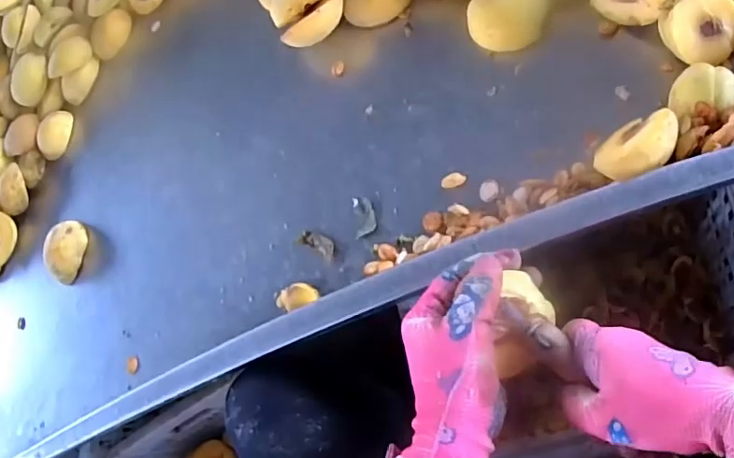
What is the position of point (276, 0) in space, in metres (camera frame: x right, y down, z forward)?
(-0.101, -0.221, 0.529)

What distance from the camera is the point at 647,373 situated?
25.9cm

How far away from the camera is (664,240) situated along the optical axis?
2.248ft

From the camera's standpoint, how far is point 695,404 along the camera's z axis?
238mm

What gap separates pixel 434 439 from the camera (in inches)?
11.78

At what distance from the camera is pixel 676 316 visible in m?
0.627

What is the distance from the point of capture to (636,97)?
40.2 centimetres

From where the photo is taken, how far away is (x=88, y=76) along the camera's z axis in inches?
30.07

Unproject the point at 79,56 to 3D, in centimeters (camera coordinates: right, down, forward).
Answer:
(-44.0, -26.2, 74.6)

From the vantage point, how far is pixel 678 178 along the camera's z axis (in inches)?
12.78

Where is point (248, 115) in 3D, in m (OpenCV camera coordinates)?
(-0.126, -0.116, 0.579)

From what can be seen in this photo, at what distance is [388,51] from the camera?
0.522m
